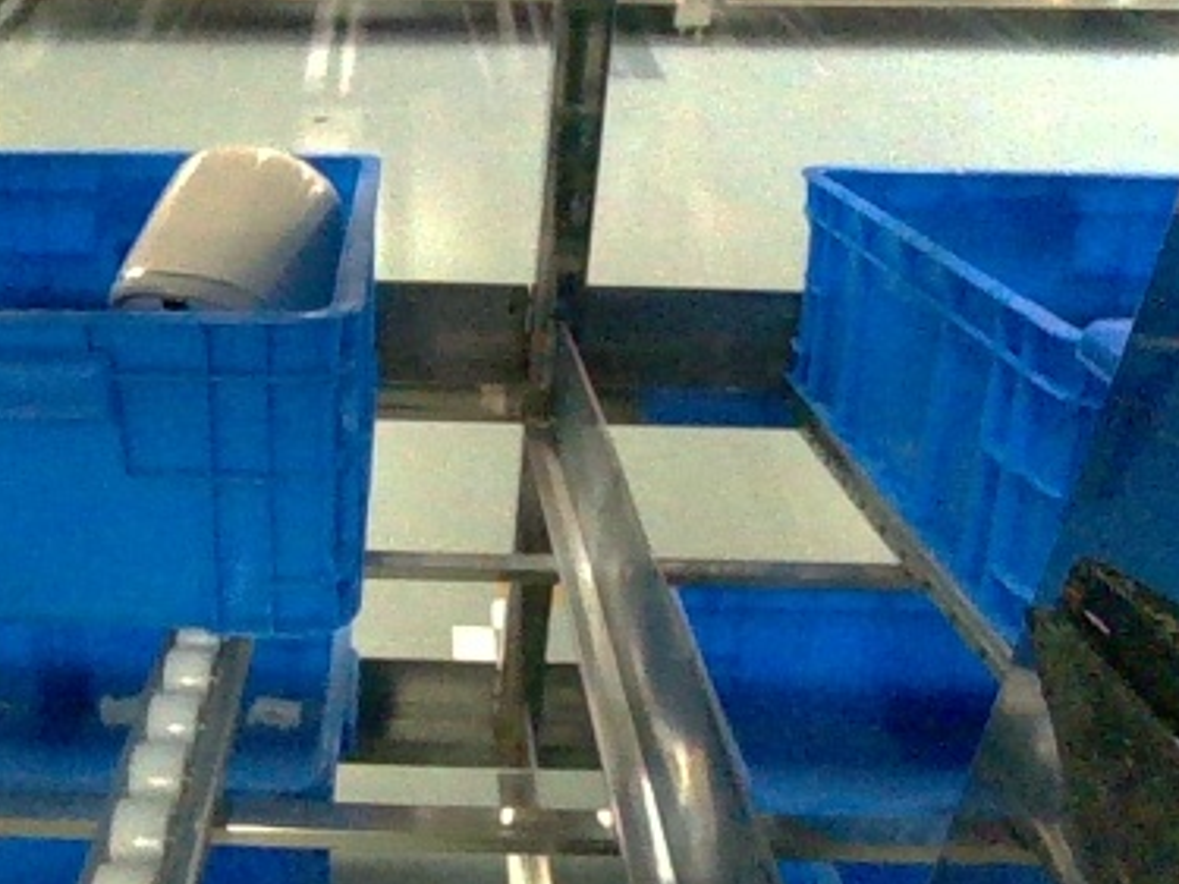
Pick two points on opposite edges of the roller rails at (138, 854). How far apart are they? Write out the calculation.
True size ≈ 4.1 cm
Edge pixels: (100, 841), (198, 874)
Apparent size = √((198 - 100)² + (874 - 841)²) = 103 px
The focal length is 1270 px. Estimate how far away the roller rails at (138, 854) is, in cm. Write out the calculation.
Distance from the camera = focal length × true size / apparent size = 1270 × 4.1 / 103 = 50.6 cm
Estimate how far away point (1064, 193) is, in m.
0.95
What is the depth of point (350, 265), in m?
0.64
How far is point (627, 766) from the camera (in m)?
0.54
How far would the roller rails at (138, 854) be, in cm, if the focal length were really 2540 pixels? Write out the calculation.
Distance from the camera = focal length × true size / apparent size = 2540 × 4.1 / 103 = 101.1 cm
